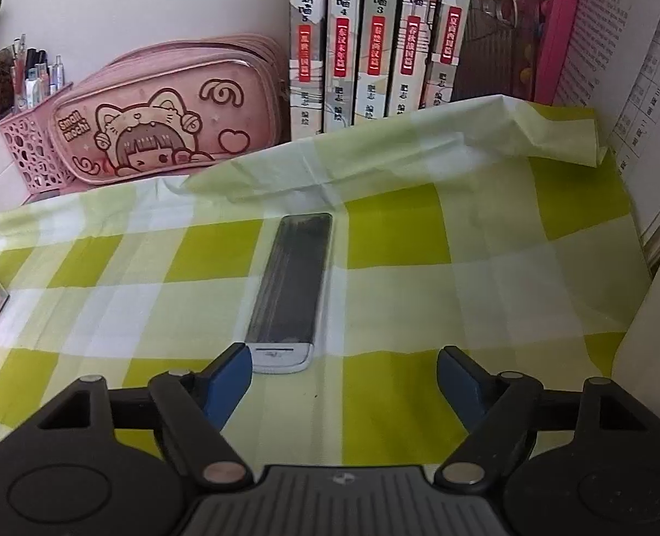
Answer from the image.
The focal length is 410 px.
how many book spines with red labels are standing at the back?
five of them
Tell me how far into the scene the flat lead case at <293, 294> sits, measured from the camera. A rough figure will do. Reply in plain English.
Looks like 21cm.
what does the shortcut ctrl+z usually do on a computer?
undoes the last action
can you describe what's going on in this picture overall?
a black gripper is reaching over a surface covered with a green and white checked cloth. a flat dark grey object with a whitish end lies in the middle, and there are books and some pink stationery things along the back.
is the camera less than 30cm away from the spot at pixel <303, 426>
Yes.
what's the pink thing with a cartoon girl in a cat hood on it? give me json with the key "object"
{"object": "pencil case"}
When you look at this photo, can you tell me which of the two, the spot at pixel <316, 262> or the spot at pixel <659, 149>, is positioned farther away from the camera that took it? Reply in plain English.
The spot at pixel <316, 262> is the more distant one.
